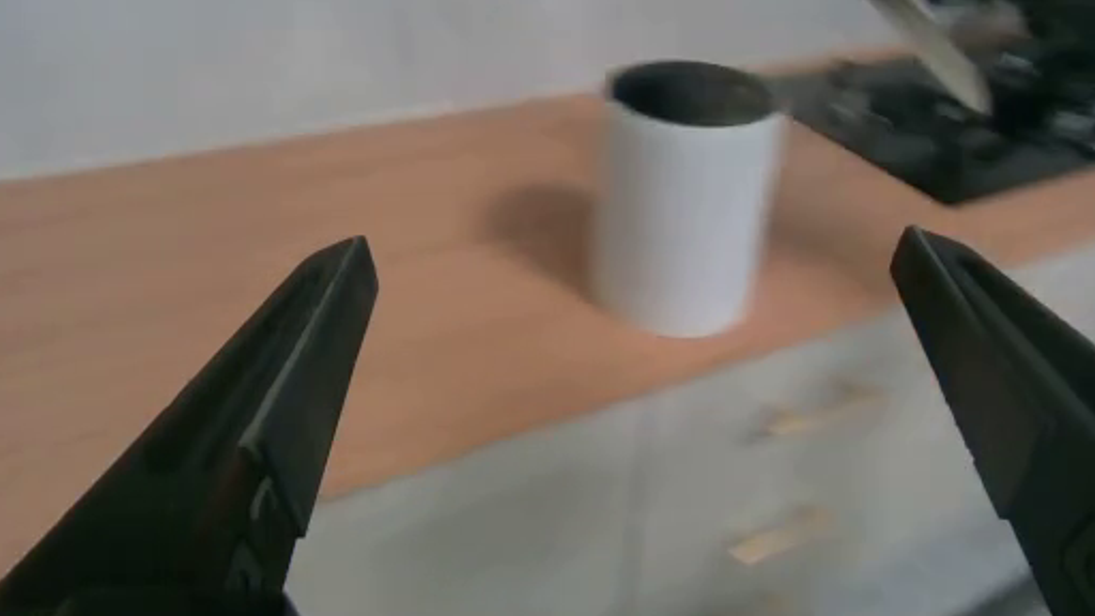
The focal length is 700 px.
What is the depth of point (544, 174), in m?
0.837
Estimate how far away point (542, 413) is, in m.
0.538
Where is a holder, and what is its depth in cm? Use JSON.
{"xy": [687, 206], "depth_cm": 53.4}
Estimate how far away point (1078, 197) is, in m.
0.873
